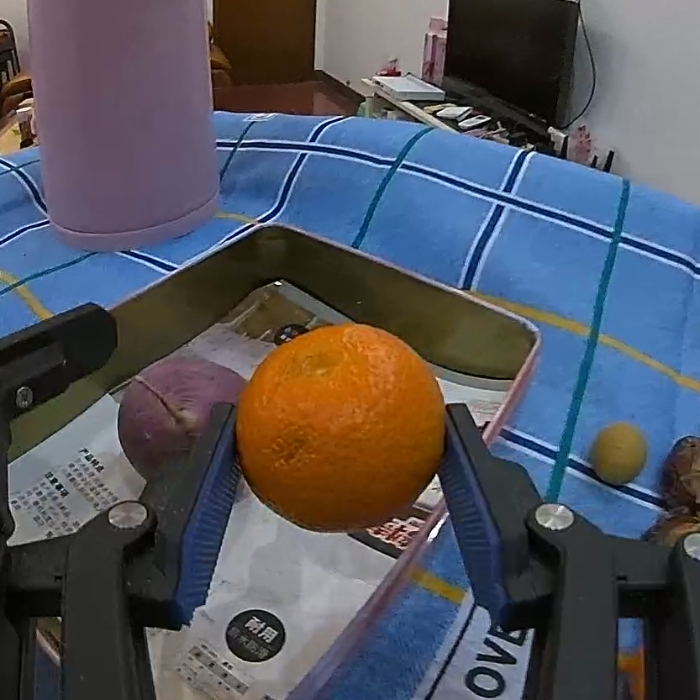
**To shift a zoomed-in viewing window from the lilac tumbler @ (x=117, y=9) over to the large orange @ (x=340, y=415), would the window move right or left?**
Right.

**Two boxes are each made to snugly fit one item, the large orange @ (x=340, y=415) or the lilac tumbler @ (x=117, y=9). Which box is made for the large orange @ (x=340, y=415), the smaller box or the bigger box?**
The smaller box.

**From a fixed spot the same distance from both, which of the large orange @ (x=340, y=415) or the lilac tumbler @ (x=117, y=9) would need less zoom to fill the frame?**
The lilac tumbler.

**Looking from the camera, where would a wedge on the large orange @ (x=340, y=415) stop it from drifting sideways into the lilac tumbler @ (x=117, y=9), left or right?**
Left.

**Suppose a toy car drives from the blue checked cloth @ (x=676, y=324) straight to the photo's left side. Does it have to cross the middle of the photo?**
Yes.

**Would turning the camera left swing it away from or toward the blue checked cloth @ (x=676, y=324)?**
Away from.

